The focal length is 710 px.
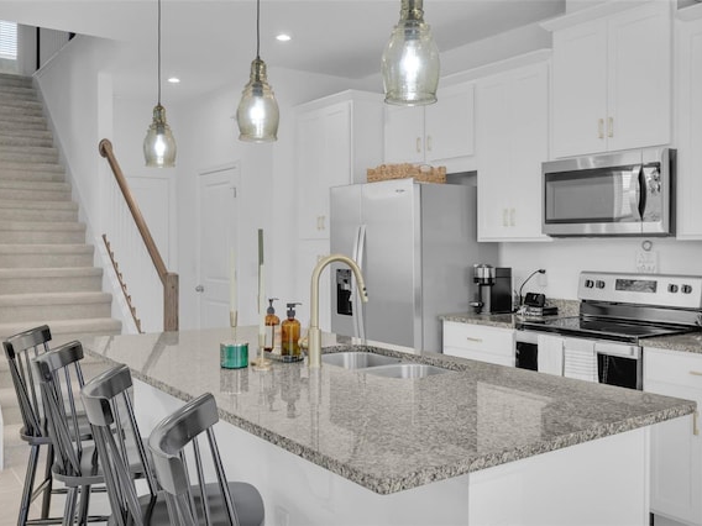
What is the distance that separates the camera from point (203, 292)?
7.29 m

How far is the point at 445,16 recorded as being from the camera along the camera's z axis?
4502 mm

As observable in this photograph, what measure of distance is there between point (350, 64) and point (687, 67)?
2900mm

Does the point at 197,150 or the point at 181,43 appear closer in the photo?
the point at 181,43

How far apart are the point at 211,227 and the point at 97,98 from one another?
5.41 feet

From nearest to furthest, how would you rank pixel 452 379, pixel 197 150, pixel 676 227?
pixel 452 379 → pixel 676 227 → pixel 197 150

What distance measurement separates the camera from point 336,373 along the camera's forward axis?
2334 millimetres

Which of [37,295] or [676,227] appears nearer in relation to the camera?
[676,227]

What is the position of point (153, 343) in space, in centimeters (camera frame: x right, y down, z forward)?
(-84, 35, 306)

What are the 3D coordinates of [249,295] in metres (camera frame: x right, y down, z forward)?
(-0.91, 0.29, 6.40)

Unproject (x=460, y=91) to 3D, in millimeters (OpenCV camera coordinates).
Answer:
(726, -1136, 4710)

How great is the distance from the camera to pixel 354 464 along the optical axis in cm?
133

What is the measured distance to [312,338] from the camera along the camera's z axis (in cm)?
245

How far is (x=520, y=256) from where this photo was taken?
4747mm

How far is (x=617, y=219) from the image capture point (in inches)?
147

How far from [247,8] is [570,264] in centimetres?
256

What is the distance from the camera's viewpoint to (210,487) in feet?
6.78

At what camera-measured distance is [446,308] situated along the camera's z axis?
4.60m

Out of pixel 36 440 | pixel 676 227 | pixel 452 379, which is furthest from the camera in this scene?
pixel 676 227

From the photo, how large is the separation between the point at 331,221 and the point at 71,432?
9.12 feet

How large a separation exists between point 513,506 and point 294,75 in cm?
498

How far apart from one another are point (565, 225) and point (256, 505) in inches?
106

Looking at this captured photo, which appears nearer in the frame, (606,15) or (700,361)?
(700,361)
